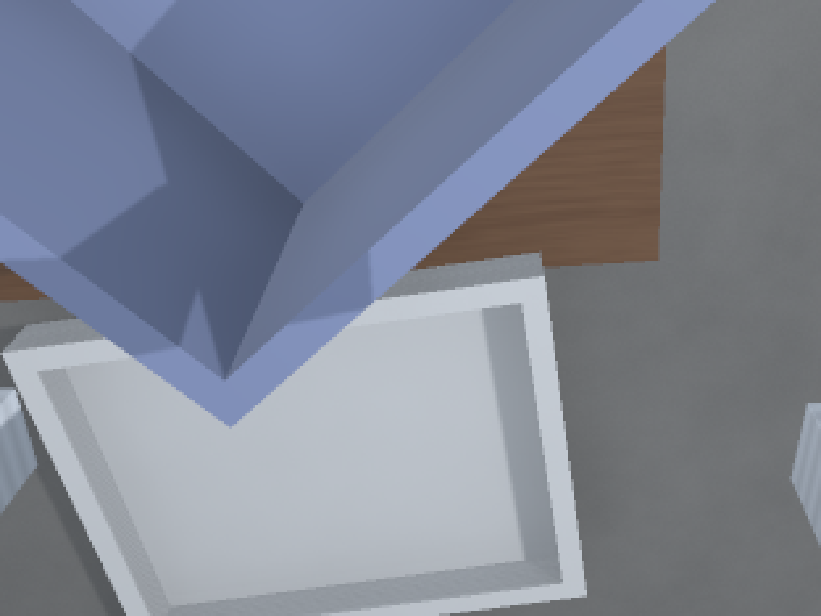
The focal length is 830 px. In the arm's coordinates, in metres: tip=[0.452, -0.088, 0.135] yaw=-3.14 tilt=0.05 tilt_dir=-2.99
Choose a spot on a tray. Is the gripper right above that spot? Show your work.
Tray: pixel (327, 467)
Where the gripper would land: (429, 240)
Gap right in the picture: about -0.039 m
Gap up in the picture: about -0.125 m
Picture right, in the arm's axes = (cos(yaw), sin(yaw)) = (cos(-3.14), sin(-3.14)) = (-1.000, -0.002)
Picture up, in the arm's axes = (-sin(yaw), cos(yaw)) = (0.002, -1.000)
Move = gap right * picture right + gap up * picture up = -0.039 * (-1.000, -0.002) + (-0.125) * (0.002, -1.000) = (0.039, 0.125) m
New position = tip + move = (0.452, -0.088) + (0.039, 0.125) = (0.491, 0.037) m
Length of the move = sqrt(0.039^2 + 0.125^2) = 0.131 m
Lined up (within 0.02 m)? 0.131 >= 0.02, so no
